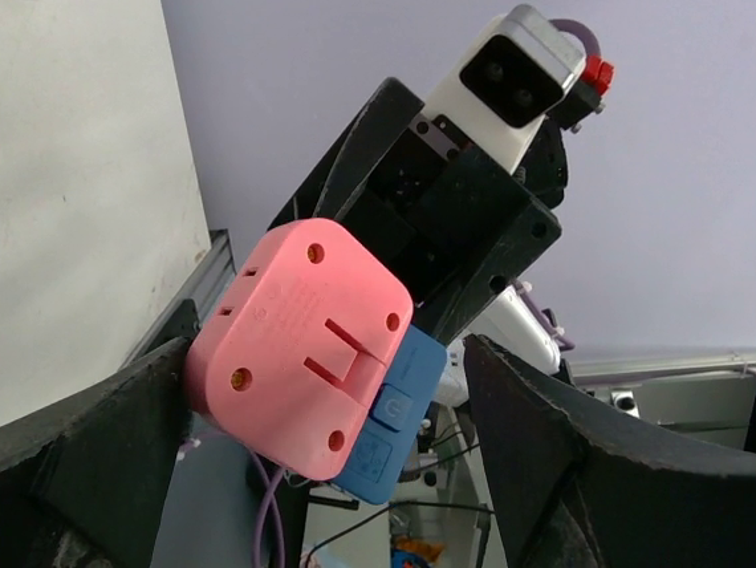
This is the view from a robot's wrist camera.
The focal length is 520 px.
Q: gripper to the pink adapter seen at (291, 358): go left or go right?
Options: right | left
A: left
